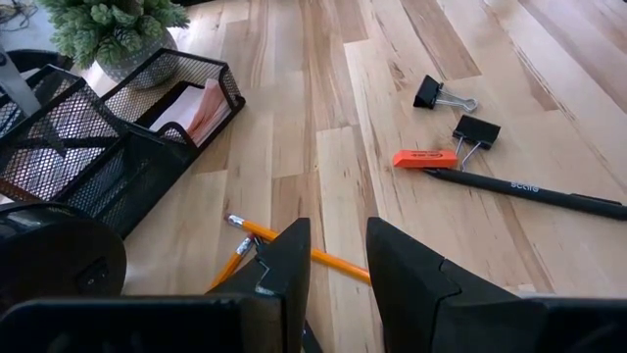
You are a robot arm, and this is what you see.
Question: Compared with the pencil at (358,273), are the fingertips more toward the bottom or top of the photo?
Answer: The fingertips are nearer the top of the photo than the pencil at (358,273).

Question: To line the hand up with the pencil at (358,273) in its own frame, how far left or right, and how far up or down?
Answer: It's 2.0 cm to the right and 8.4 cm down in the gripper's frame.

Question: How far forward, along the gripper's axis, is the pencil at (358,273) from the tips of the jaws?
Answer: Something like 9.2 cm.

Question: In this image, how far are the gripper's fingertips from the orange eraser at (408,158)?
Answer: 16.9 cm, roughly.

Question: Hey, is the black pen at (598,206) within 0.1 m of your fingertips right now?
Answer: no

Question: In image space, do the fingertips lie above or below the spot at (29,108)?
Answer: The fingertips appear below the spot at (29,108) in the image.

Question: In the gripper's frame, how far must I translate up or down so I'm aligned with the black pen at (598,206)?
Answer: It's 3.9 cm down.

